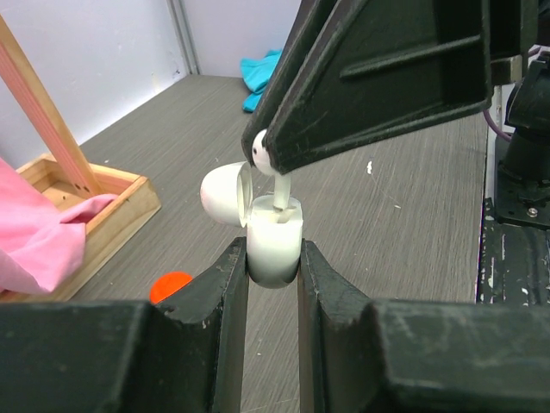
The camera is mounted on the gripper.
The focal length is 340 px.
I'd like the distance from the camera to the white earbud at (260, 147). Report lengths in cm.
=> About 11.3 centimeters
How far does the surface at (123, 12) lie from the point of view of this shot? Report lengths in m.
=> About 0.722 meters
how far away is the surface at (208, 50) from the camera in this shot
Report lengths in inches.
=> About 34.9 inches
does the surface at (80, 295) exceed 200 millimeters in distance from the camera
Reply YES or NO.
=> YES
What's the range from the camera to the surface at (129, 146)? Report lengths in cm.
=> About 63.6 centimeters
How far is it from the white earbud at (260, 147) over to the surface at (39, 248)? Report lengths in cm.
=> About 31.6 centimeters
